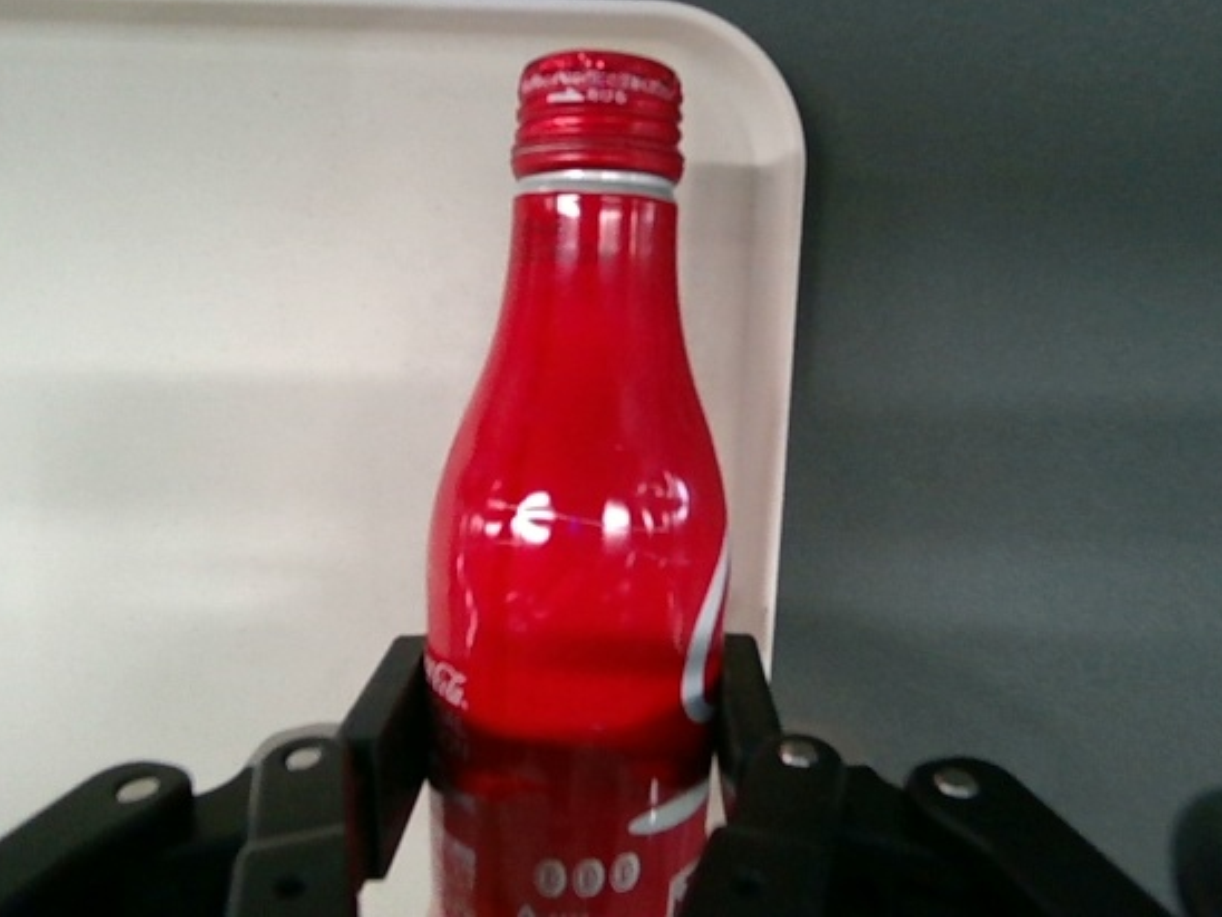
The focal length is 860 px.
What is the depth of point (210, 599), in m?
0.212
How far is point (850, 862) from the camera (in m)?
0.092
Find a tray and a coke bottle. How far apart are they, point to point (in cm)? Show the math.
Tray: pixel (201, 219), depth ~ 20.7 cm
Coke bottle: pixel (578, 514), depth ~ 12.4 cm
Difference in the image plane ~ 11.2 cm
Depth difference = 20.7 - 12.4 = 8.3 cm
Distance = sqrt(difference in the image plane**2 + depth difference**2) = sqrt(11.2**2 + 8.3**2) = 13.9 cm
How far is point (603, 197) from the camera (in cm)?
12.9
